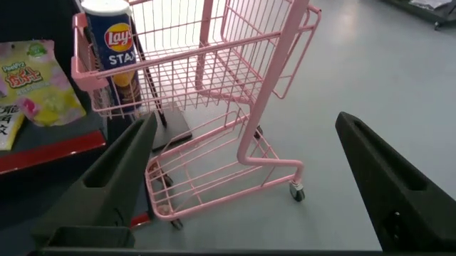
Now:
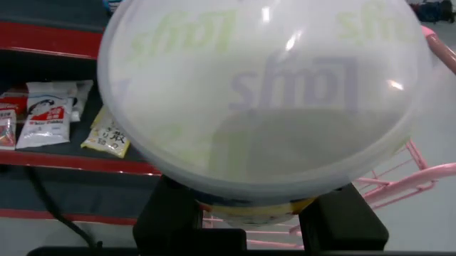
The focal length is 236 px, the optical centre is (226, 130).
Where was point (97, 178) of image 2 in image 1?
[19, 215]
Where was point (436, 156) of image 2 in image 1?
[359, 71]
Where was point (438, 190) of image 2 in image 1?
[371, 95]
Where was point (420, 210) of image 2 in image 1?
[363, 116]
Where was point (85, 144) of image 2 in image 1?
out of view
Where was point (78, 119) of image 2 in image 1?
out of view
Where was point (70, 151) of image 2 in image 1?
out of view
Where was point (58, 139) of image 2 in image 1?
out of view
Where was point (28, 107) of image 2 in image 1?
out of view
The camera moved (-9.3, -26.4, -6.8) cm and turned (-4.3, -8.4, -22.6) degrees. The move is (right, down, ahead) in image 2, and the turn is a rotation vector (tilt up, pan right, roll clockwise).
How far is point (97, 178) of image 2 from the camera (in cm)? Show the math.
Match in image 1: (19, 215)
Lens distortion: small
Without the rotation = (19, 215) rotated by (4.3, 8.4, 22.6) degrees = (64, 119)
Disparity in y = 119 - 178 = -59 px
Pixels from centre = 119 - 130 = -11 px
Depth = (focal length × move down - pixels from centre × move ahead) / disparity = (236 × (-26.4) - (-11) × (-6.8)) / (-59) = (-6230.4 - 74.8) / (-59) = -6305.2 / (-59) = 106.9 cm
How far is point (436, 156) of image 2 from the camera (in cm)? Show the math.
Match in image 1: (359, 71)
Lens distortion: small
Without the rotation = (359, 71) rotated by (4.3, 8.4, 22.6) degrees = (429, 115)
Disparity in y = 115 - 156 = -41 px
Pixels from centre = 115 - 130 = -15 px
Depth = (focal length × move down - pixels from centre × move ahead) / disparity = (236 × (-26.4) - (-15) × (-6.8)) / (-41) = (-6230.4 - 102) / (-41) = -6332.4 / (-41) = 154.4 cm
